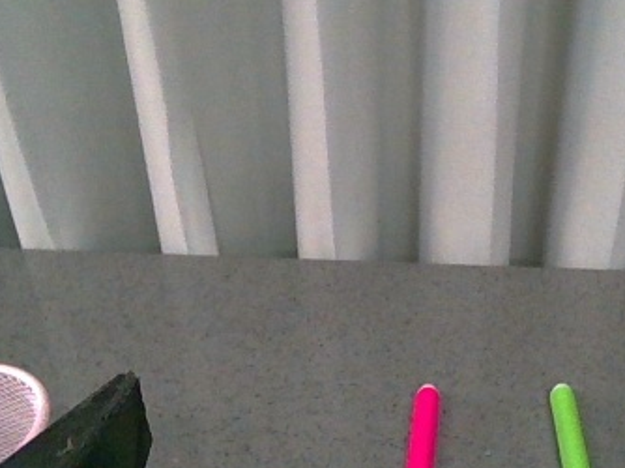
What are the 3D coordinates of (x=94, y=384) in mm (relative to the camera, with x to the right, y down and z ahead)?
(-149, 104, 529)

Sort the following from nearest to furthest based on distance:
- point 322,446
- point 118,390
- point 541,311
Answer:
point 118,390 < point 322,446 < point 541,311

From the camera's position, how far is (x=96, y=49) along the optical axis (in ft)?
2.09

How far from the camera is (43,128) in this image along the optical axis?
2.098ft

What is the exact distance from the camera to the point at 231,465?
0.46m

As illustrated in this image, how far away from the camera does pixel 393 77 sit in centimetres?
60.7

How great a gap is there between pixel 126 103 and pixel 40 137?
3.12 inches

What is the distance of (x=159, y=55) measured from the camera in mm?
570

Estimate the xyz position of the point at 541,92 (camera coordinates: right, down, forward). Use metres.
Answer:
(0.188, -0.116, 0.596)

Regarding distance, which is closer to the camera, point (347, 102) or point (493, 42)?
point (493, 42)

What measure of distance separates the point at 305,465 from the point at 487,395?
0.13m

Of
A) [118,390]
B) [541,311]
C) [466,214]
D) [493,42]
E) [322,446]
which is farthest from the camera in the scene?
[466,214]

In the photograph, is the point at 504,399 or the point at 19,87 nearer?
the point at 504,399

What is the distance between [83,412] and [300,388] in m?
0.43

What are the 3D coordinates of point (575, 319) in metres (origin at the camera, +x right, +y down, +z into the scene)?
(0.203, 0.066, 0.560)

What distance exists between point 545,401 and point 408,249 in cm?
23.6

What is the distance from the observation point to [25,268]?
0.66 metres

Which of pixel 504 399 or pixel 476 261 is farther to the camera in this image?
pixel 476 261

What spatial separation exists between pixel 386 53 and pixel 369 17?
1.49 inches

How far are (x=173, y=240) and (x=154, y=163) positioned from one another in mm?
78

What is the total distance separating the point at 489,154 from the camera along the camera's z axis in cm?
58.3

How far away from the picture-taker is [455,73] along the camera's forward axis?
0.56 metres

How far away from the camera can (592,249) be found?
2.039 ft
